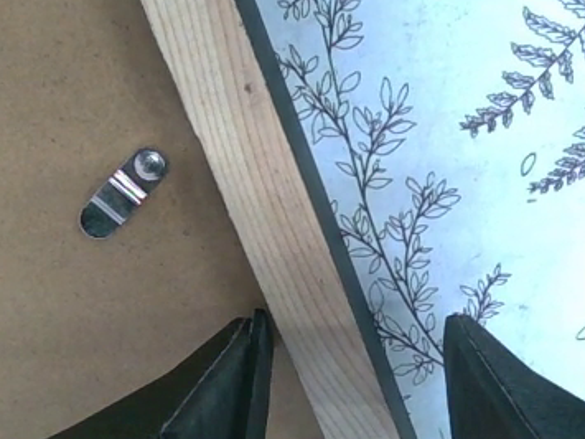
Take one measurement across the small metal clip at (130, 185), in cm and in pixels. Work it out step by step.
Real size ~ 2.3 cm
Edges: (85, 234), (159, 154)
Size in pixels = sqrt((159 - 85)**2 + (234 - 154)**2) = 109 px
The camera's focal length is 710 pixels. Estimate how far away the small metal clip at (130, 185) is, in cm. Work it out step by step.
Distance from the camera = focal length * real size / size in pixels = 710 * 2.3 / 109 = 15.0 cm
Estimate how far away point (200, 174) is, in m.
0.14
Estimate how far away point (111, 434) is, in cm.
8.2
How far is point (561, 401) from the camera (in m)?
0.09
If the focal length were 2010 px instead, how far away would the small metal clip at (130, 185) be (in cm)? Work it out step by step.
Distance from the camera = focal length * real size / size in pixels = 2010 * 2.3 / 109 = 42.4 cm
